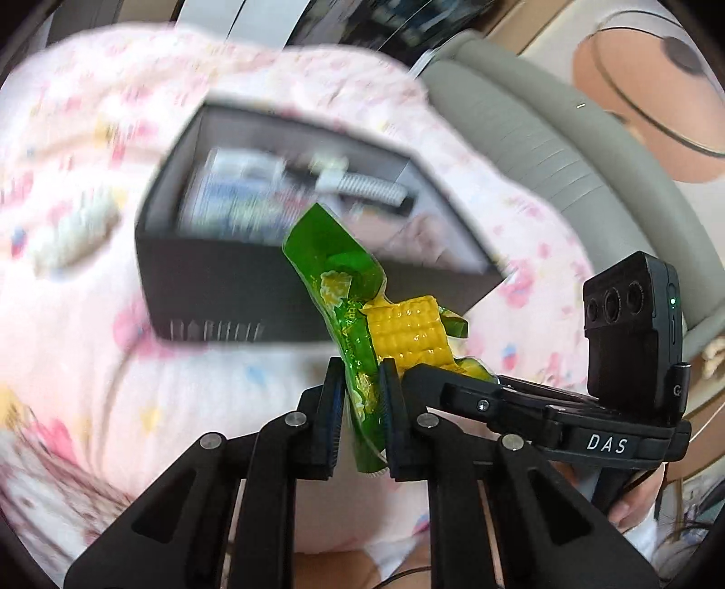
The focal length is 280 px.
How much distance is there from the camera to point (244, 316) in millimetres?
193

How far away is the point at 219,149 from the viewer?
0.286 meters

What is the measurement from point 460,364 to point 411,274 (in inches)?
3.74

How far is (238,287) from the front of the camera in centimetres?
17.0

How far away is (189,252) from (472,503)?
166 millimetres

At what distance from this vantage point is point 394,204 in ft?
1.194

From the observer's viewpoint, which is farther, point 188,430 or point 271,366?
point 271,366

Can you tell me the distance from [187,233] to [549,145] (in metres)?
0.992

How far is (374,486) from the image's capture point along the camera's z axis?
0.653 feet

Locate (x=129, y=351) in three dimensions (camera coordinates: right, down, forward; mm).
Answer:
(-172, 42, 153)

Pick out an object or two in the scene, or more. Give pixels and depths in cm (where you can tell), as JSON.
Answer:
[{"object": "white-strapped watch", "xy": [363, 184], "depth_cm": 34.7}, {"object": "pink cartoon-print blanket", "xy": [91, 385]}, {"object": "dark open box", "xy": [218, 290], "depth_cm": 16.5}, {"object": "small white plush toy", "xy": [73, 231]}]

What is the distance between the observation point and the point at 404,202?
384mm

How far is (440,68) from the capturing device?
0.959 metres

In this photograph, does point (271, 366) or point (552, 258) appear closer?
point (271, 366)

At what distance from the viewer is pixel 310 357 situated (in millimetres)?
238

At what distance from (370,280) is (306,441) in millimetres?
88

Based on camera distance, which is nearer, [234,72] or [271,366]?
[271,366]

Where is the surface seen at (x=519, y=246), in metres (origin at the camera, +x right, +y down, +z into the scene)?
(0.280, -0.086, 0.427)
